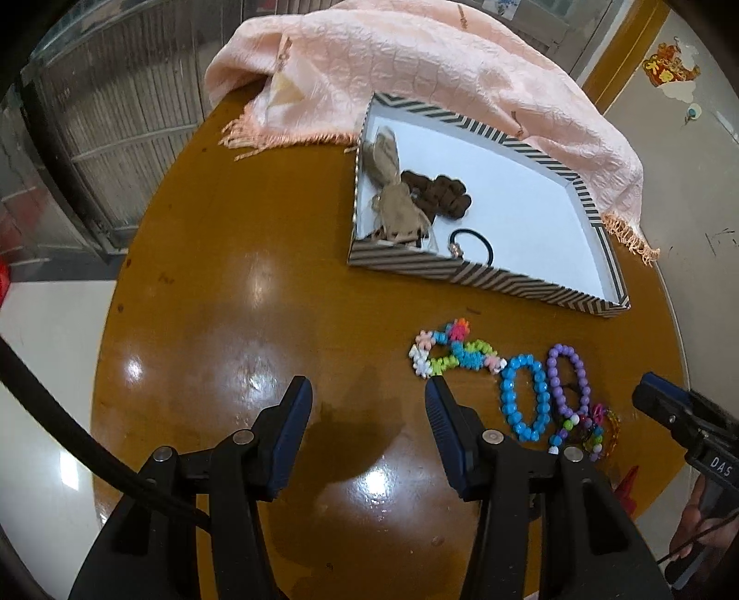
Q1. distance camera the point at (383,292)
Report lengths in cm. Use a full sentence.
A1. The distance from the camera to the point at (383,292) is 20.9 cm.

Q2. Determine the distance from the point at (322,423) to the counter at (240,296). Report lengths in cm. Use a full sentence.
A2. The point at (322,423) and the counter at (240,296) sit about 10.3 cm from each other.

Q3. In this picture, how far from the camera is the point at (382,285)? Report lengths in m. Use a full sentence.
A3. The point at (382,285) is at a depth of 0.211 m.

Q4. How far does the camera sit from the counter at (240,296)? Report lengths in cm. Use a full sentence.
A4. The distance between the lens and the counter at (240,296) is 18.6 cm.

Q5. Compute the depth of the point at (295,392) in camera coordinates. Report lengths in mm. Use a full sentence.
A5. From where the picture was taken, the point at (295,392) is about 103 mm away.

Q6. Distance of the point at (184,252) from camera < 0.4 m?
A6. Yep.

